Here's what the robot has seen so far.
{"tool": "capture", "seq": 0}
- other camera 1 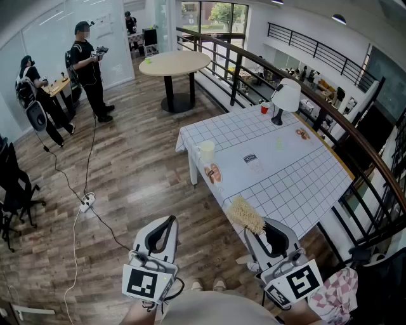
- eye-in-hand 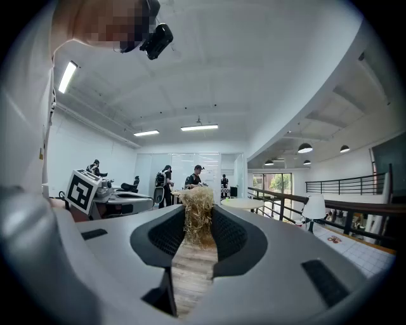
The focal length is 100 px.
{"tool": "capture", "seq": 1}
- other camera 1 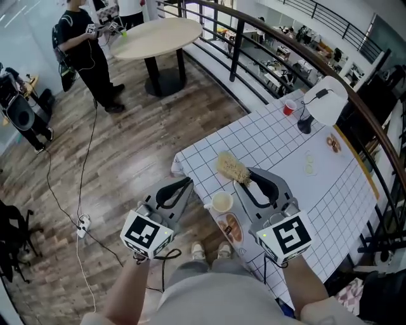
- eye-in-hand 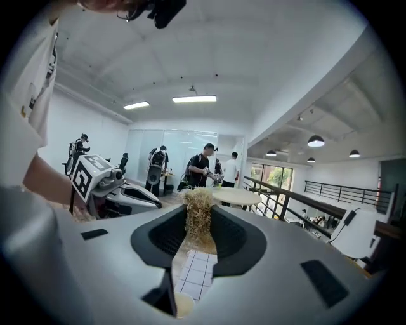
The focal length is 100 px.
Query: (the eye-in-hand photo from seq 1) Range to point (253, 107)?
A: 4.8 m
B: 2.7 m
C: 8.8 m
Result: B: 2.7 m
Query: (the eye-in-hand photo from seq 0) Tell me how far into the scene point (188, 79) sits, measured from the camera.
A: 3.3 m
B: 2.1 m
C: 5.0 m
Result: B: 2.1 m
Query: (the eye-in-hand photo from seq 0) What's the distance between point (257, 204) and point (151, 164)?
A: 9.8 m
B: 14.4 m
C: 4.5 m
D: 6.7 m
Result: C: 4.5 m
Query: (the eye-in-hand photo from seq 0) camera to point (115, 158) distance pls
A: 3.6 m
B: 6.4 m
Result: A: 3.6 m
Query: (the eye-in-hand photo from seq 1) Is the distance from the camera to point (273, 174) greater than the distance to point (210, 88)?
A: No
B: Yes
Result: B: Yes
